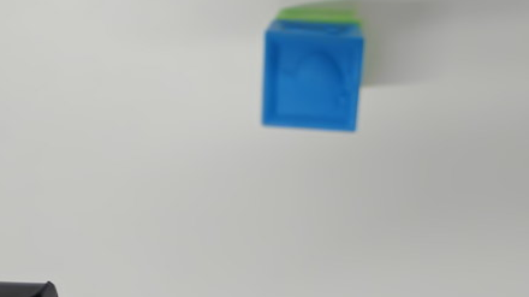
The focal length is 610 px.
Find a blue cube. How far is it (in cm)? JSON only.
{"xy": [313, 60], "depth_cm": 33.2}
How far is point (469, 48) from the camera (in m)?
0.433
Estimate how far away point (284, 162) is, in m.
0.460
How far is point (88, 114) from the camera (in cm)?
45.2
